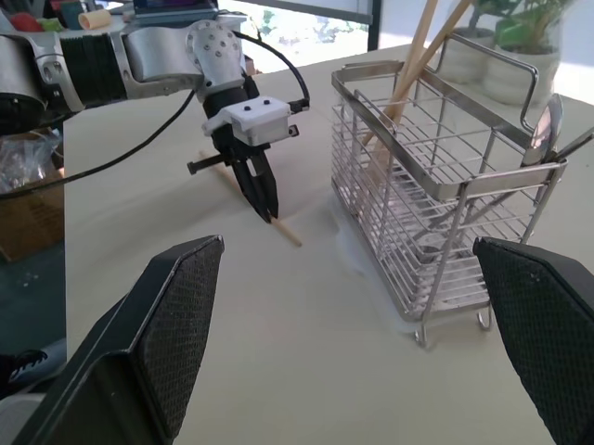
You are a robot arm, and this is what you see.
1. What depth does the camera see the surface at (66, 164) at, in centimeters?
50.4cm.
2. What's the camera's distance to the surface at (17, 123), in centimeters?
30.1cm.
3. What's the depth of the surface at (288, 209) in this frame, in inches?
16.3in.
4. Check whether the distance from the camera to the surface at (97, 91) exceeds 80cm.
No.
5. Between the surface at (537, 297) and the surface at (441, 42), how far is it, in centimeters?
27.4cm.
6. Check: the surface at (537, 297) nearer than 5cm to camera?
No.
